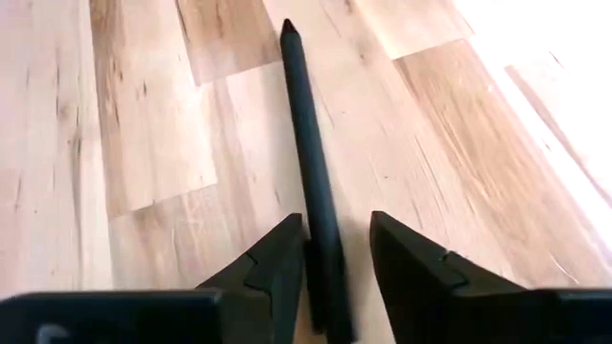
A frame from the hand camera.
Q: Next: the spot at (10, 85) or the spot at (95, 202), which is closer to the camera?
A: the spot at (95, 202)
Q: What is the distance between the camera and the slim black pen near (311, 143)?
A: 4.9 in
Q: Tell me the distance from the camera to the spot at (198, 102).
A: 5.5 in
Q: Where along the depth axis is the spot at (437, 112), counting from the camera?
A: 5.2 in
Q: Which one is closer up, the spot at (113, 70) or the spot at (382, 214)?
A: the spot at (382, 214)
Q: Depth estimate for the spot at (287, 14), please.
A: 6.2 in
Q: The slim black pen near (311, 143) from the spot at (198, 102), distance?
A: 2.2 in
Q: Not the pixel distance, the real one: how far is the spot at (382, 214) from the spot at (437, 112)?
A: 2.3 in
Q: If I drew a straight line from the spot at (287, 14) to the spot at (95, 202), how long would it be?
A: 4.9 in
